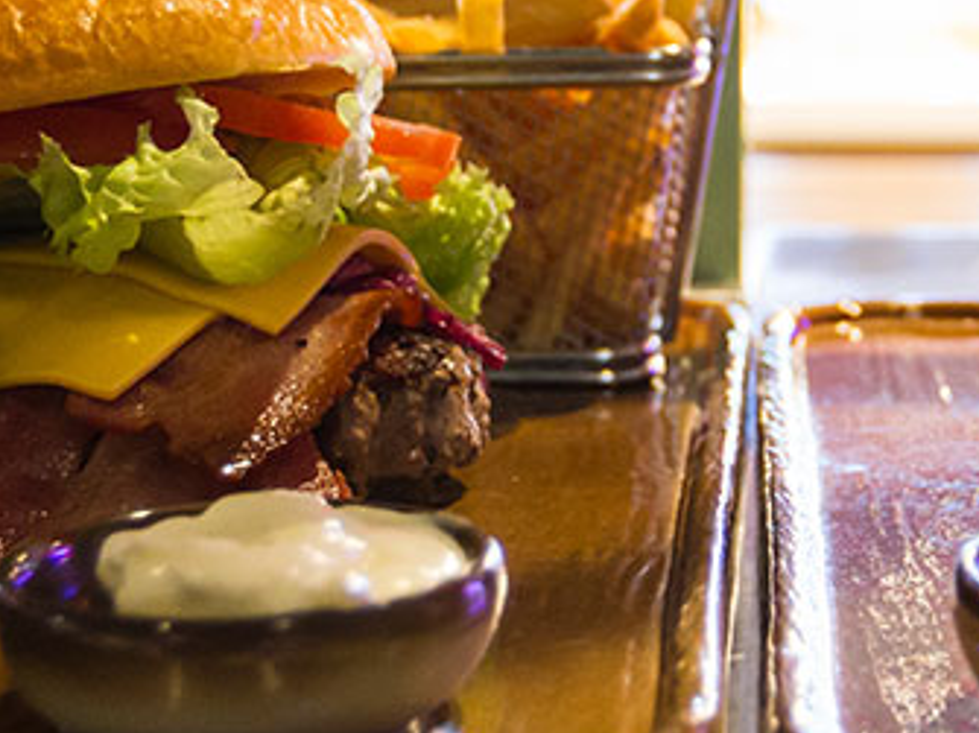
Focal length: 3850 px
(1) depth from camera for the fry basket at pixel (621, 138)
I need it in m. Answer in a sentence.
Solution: From where the picture was taken, the fry basket at pixel (621, 138) is about 0.75 meters away.
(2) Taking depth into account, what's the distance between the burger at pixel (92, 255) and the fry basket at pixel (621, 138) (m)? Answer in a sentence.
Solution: The burger at pixel (92, 255) and the fry basket at pixel (621, 138) sit about 0.15 meters from each other.
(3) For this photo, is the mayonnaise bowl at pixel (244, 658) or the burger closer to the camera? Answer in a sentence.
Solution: For the mayonnaise bowl at pixel (244, 658) versus the burger, closer to the camera is the mayonnaise bowl.
